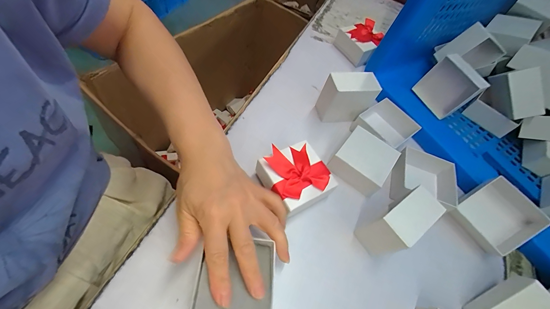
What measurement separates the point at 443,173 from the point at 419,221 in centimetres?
14.9

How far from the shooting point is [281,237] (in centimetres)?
24.1

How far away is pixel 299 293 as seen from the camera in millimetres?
259

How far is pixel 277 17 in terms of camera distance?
0.92 meters

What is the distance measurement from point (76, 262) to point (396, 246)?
32.3 cm

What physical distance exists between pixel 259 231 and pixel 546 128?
1.432 feet

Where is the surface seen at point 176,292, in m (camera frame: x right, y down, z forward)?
(-0.093, 0.131, 0.236)

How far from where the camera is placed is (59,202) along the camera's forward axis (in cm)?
21.1

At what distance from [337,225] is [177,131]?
0.21m

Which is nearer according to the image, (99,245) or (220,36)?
(99,245)

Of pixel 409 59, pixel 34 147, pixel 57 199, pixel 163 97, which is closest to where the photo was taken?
pixel 34 147

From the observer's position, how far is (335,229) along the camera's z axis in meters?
0.29

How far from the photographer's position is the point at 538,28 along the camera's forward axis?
43.0 centimetres

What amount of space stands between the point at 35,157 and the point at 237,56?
1.11 metres

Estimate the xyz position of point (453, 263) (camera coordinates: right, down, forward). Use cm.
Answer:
(21.3, 13.0, 29.9)

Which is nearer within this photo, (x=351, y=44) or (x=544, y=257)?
(x=544, y=257)

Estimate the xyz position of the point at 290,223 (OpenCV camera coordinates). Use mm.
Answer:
(17, 80, 288)

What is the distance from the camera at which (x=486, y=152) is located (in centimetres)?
37.9

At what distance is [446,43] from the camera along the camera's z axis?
1.391ft

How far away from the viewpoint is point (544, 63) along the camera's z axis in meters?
0.34

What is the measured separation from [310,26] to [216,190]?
44.6 centimetres

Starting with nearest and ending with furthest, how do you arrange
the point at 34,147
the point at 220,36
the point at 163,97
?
the point at 34,147
the point at 163,97
the point at 220,36

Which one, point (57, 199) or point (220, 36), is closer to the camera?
point (57, 199)
